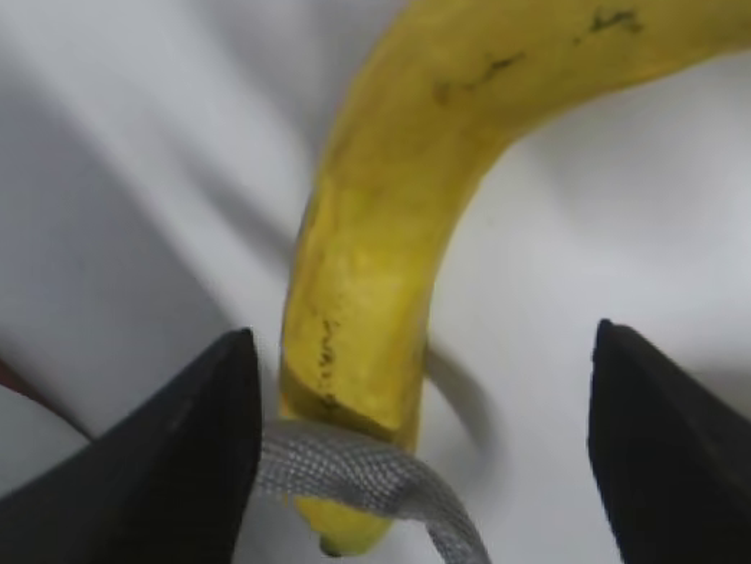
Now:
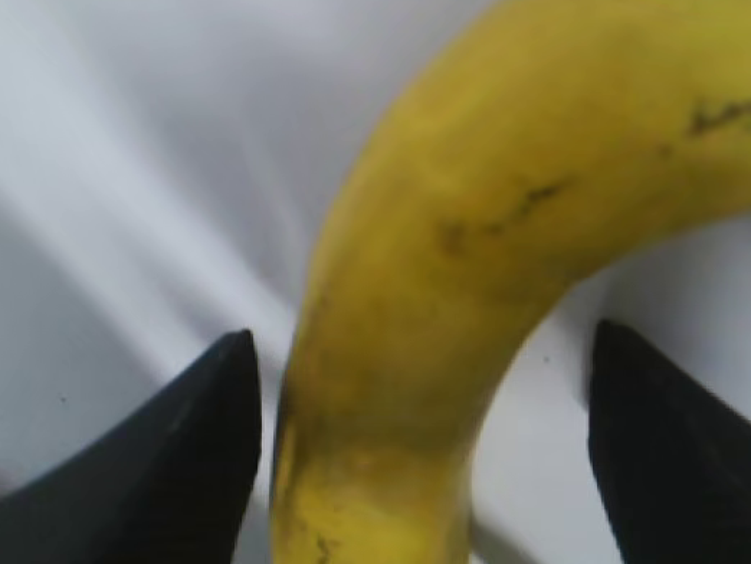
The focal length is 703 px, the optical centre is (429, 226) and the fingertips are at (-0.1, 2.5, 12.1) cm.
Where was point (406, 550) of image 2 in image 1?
[388, 328]
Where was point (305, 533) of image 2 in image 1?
[315, 316]
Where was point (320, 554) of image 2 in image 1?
[324, 334]
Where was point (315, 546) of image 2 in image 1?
[321, 326]
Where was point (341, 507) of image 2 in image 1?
[344, 295]
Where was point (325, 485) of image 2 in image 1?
[334, 278]
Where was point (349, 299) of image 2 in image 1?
[364, 138]
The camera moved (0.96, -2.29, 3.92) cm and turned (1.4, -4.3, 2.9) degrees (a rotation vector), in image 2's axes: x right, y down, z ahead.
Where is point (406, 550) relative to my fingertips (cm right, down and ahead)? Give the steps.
Same point in image 1: (388, 328)
Lens distortion: small
Corrected for the turn = (388, 328) rotated by (-1.4, 4.3, -2.9) degrees = (446, 346)
Parallax in y = 346 - 550 = -204 px
Pixels from centre = 346 - 226 = 120 px
Depth = (focal length * move down - pixels from centre * move ahead) / parallax = (703 * (-2.29) - 120 * 3.92) / (-204) = (-1609.87 - 470.4) / (-204) = -2080.27 / (-204) = 10.2 cm
Right of the camera = (x - centre x) * depth / focal length = (406 - 429) * 10.2 / 703 = -0.3 cm
Down from the camera = (y - centre y) * depth / focal length = (550 - 226) * 10.2 / 703 = 4.7 cm
From the fingertips = (right, down, depth) - fingertips = (-0.3, 4.7, 10.2) - (-0.1, 2.5, 12.1) = (-0.2, 2.2, -1.9) cm
If I closed now, would that point be between the fingertips? maybe
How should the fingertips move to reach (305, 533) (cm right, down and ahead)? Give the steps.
Same point in image 1: (315, 316)
Lens distortion: small
Corrected for the turn = (315, 316) rotated by (-1.4, 4.3, -2.9) degrees = (373, 337)
Parallax in y = 337 - 533 = -196 px
Pixels from centre = 337 - 226 = 111 px
Depth = (focal length * move down - pixels from centre * move ahead) / parallax = (703 * (-2.29) - 111 * 3.92) / (-196) = (-1609.87 - 435.12) / (-196) = -2044.99 / (-196) = 10.4 cm
Right of the camera = (x - centre x) * depth / focal length = (305 - 429) * 10.4 / 703 = -1.8 cm
Down from the camera = (y - centre y) * depth / focal length = (533 - 226) * 10.4 / 703 = 4.5 cm
From the fingertips = (right, down, depth) - fingertips = (-1.8, 4.5, 10.4) - (-0.1, 2.5, 12.1) = (-1.7, 2.0, -1.7) cm
If I closed now, would that point be between the fingertips? maybe
